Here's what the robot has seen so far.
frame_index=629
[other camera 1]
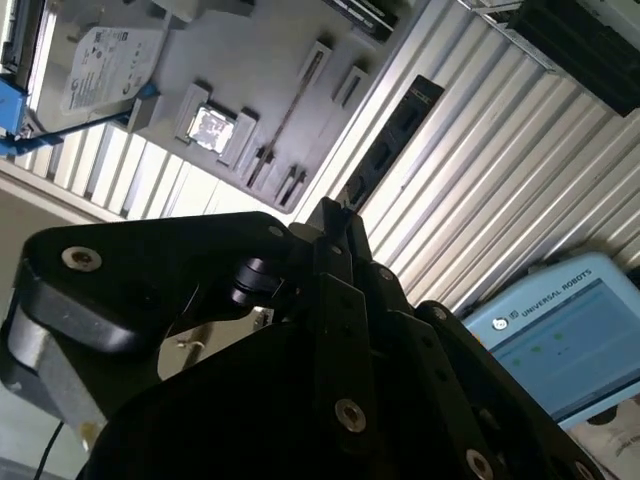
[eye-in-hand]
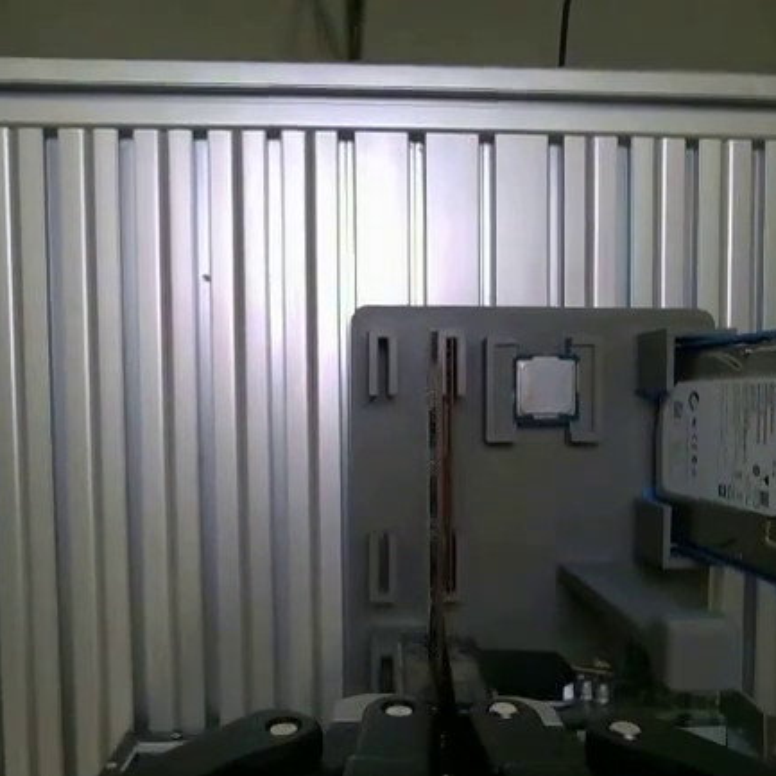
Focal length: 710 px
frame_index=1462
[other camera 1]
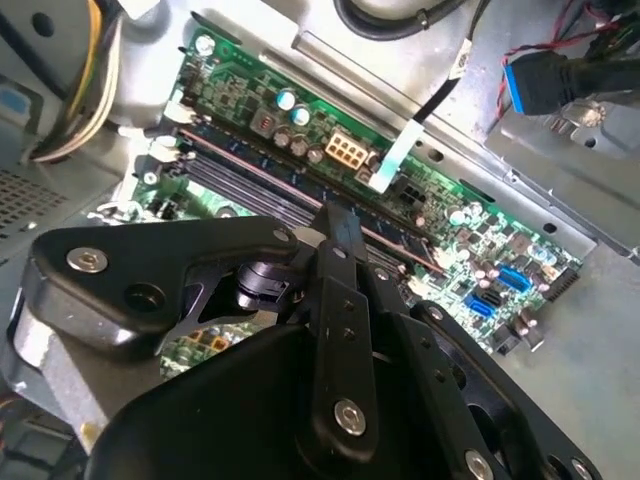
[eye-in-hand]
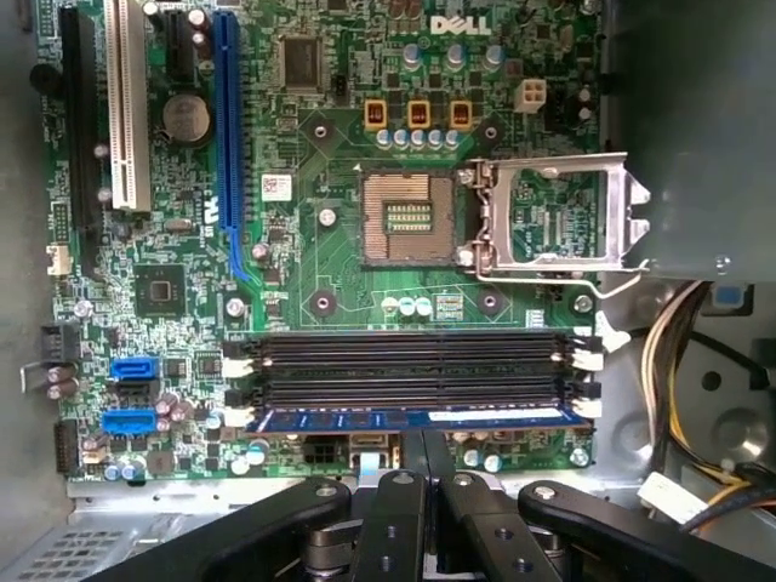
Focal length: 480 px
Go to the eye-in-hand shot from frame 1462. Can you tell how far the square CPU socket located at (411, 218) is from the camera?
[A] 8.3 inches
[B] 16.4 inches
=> [A]
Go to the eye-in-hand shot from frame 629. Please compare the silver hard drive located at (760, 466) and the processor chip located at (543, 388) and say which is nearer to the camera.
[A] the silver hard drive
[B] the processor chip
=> [A]
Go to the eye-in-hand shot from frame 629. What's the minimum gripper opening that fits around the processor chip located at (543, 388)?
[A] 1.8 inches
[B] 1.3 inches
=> [B]
